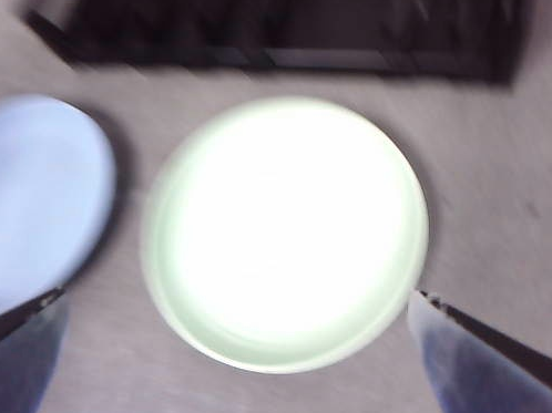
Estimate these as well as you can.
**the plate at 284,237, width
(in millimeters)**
About 208 mm across.

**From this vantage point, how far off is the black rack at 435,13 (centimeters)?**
39.6 cm, roughly.

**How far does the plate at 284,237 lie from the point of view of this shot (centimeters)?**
About 37.4 cm.

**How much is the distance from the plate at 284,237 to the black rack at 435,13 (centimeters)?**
About 21.4 cm, straight-line.

